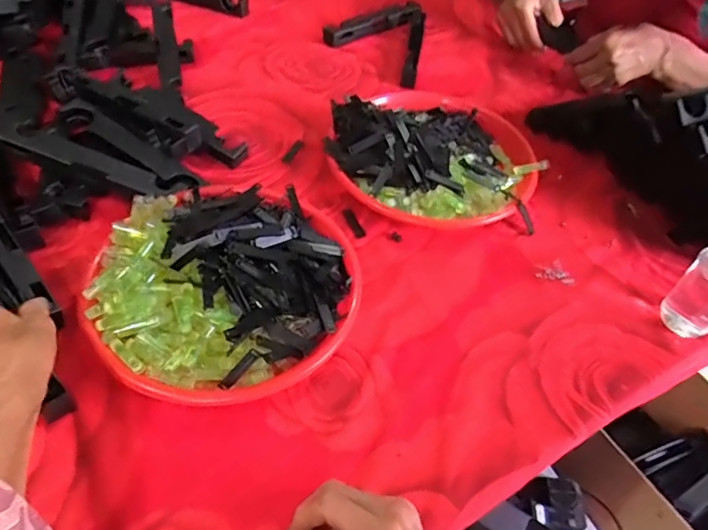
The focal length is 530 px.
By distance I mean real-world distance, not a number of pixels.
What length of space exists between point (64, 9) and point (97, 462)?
67.5cm

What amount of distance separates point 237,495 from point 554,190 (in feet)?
1.619

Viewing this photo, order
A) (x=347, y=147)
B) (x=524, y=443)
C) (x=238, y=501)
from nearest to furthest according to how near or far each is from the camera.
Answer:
(x=238, y=501)
(x=524, y=443)
(x=347, y=147)

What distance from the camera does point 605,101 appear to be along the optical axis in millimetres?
762

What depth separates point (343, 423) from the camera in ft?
1.449

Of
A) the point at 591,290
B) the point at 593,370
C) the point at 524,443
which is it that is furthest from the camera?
the point at 591,290

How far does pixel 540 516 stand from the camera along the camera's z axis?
2.613 ft

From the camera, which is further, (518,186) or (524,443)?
(518,186)

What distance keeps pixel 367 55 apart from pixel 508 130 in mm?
268

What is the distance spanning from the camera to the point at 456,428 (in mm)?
452

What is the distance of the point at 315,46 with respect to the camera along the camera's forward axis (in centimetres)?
84.1

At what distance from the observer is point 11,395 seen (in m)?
0.329

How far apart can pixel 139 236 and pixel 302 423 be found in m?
0.237

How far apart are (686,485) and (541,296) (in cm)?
64.5

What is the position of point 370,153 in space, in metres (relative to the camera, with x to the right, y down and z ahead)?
(0.019, -0.127, 0.606)

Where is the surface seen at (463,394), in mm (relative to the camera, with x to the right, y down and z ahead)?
(98, 116, 471)

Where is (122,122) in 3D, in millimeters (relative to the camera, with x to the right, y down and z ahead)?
(-267, -165, 608)

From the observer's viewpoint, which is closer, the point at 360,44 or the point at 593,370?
the point at 593,370

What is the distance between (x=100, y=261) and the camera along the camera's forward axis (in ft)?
1.626

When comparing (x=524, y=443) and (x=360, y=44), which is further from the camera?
(x=360, y=44)

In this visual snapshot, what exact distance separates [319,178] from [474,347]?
0.268 metres

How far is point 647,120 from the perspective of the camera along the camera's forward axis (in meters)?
0.624

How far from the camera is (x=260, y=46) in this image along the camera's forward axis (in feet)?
2.697
